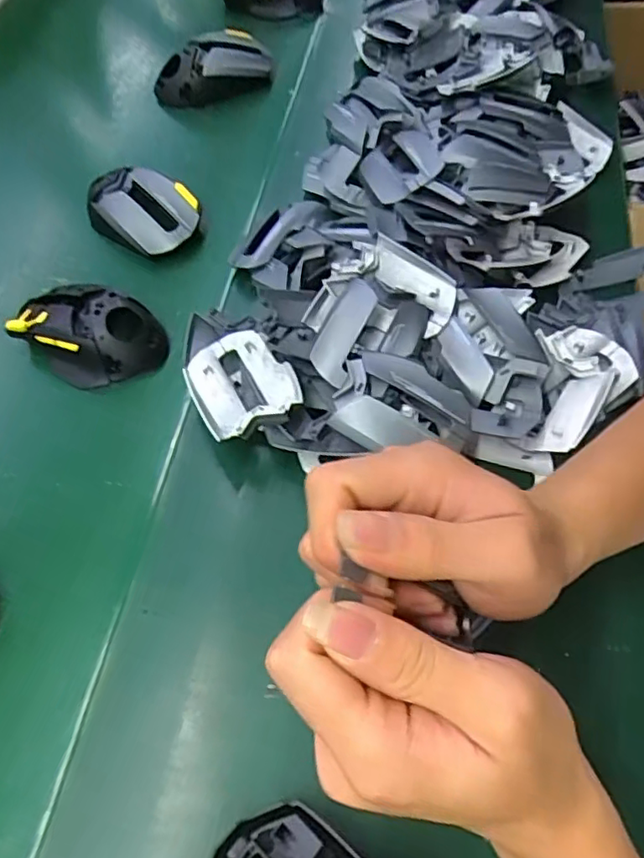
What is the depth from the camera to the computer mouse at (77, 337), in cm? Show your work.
Edge pixels: (5, 332), (166, 332)
Physical size across the line of sight ≈ 11.6 cm
Apparent size = 166 − 5 = 161 px
Focal length ≈ 610 px
Distance = focal length × physical size / apparent size = 610 × 11.6 / 161 = 44.0 cm
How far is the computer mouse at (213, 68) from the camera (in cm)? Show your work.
Edge pixels: (154, 92), (271, 55)
Physical size across the line of sight ≈ 12.3 cm
Apparent size = √((271 − 154)² + (92 − 55)²) = 123 px
Distance = focal length × physical size / apparent size = 610 × 12.3 / 123 = 61.0 cm
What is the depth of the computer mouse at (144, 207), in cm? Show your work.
Edge pixels: (87, 212), (201, 212)
Physical size across the line of sight ≈ 9.4 cm
Apparent size = 201 − 87 = 114 px
Distance = focal length × physical size / apparent size = 610 × 9.4 / 114 = 50.3 cm
